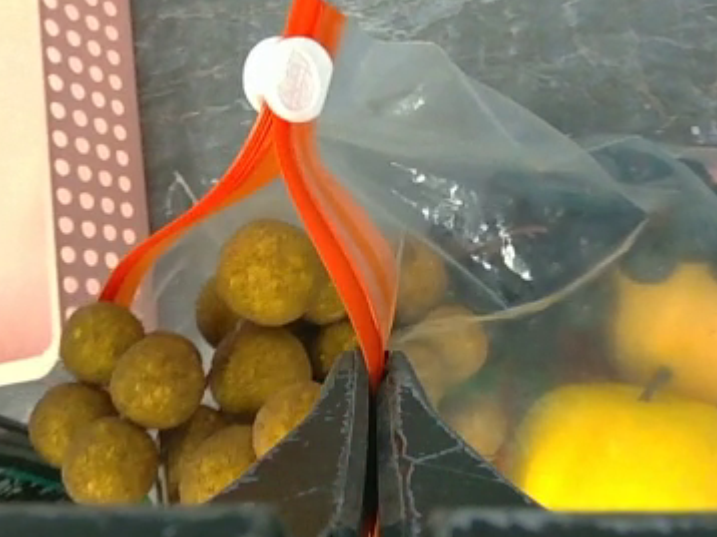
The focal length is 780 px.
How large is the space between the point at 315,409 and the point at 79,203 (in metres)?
0.319

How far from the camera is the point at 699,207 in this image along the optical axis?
31.8 centimetres

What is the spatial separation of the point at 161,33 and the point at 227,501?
1.402 ft

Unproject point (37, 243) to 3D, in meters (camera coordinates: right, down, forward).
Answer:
(-0.200, -0.015, 0.492)

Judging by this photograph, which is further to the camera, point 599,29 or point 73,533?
point 599,29

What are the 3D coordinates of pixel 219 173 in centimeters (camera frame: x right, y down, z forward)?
(-7.7, -5.2, 43.6)

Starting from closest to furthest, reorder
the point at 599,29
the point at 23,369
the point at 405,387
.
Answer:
the point at 405,387 < the point at 599,29 < the point at 23,369

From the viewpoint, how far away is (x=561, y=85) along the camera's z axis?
356mm

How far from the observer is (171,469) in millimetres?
183

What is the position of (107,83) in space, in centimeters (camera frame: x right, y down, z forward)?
(-13.8, -10.2, 43.5)

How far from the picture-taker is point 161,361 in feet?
0.595

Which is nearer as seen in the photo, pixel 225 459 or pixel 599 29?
pixel 225 459

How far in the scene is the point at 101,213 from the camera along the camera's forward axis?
0.412 m

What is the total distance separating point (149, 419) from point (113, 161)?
0.278 meters

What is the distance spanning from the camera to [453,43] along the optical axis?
0.381m

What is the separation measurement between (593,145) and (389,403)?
0.865 ft

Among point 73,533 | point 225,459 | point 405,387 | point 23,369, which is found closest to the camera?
point 73,533

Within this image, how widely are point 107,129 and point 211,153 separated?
0.057 m

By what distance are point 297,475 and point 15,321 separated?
1.502 feet

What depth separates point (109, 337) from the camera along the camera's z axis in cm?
19.1

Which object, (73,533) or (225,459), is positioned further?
(225,459)

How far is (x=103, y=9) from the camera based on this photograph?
0.443 metres

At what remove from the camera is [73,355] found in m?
0.193
